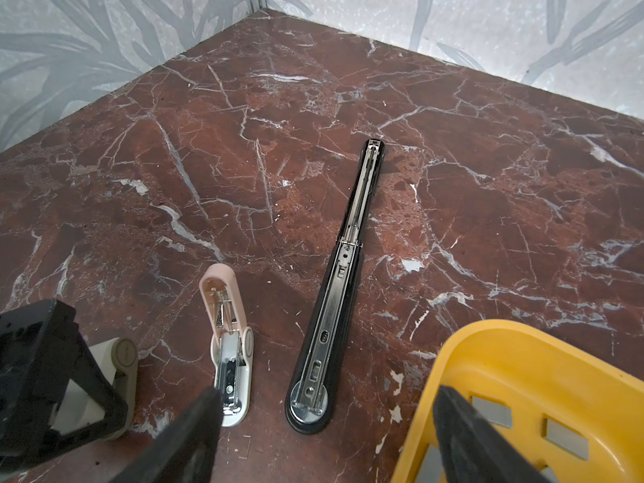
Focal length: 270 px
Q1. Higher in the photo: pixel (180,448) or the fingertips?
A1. The fingertips are higher in the photo.

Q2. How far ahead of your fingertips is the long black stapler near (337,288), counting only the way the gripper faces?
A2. Something like 12.8 cm.

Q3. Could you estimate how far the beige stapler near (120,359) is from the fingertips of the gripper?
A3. Close to 19.4 cm.

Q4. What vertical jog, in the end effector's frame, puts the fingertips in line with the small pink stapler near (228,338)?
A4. The gripper's vertical error to the small pink stapler near (228,338), expressed in its own frame, is 7.5 cm down.

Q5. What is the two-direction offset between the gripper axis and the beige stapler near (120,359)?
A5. In the gripper's frame, pointing the fingers straight at the beige stapler near (120,359) calls for a shift of 15.4 cm left and 8.0 cm down.

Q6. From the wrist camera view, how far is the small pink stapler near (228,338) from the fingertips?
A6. The fingertips are 14.8 cm from the small pink stapler near (228,338).

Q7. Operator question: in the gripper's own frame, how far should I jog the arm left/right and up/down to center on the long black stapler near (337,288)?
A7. To center the long black stapler near (337,288) on the tool axis, the gripper moves 1.3 cm right and 4.8 cm down.

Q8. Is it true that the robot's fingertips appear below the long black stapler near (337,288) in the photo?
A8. Yes.

